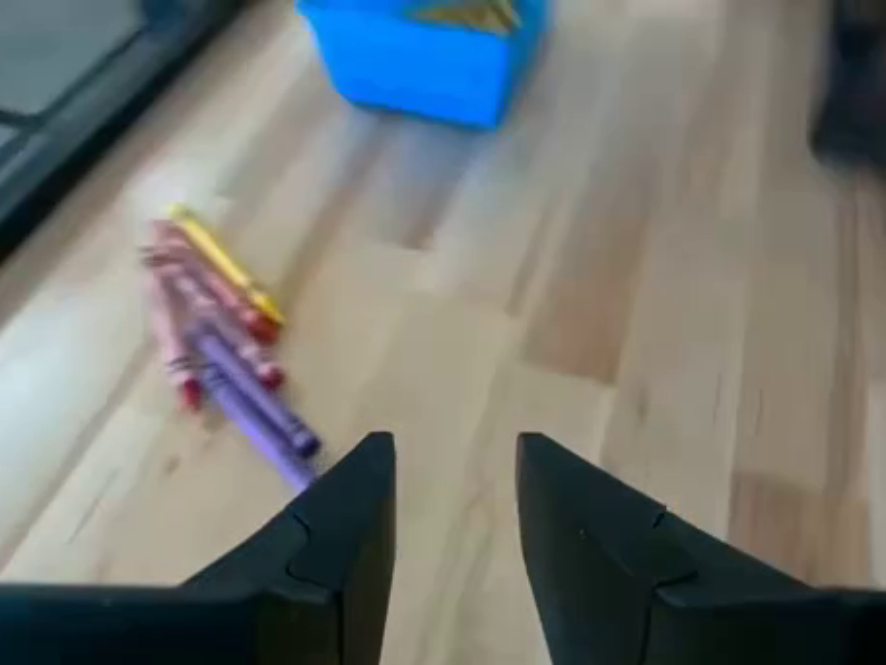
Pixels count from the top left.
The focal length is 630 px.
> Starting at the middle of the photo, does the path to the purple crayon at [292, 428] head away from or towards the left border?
towards
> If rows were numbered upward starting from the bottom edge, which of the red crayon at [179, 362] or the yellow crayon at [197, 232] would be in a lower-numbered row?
the red crayon
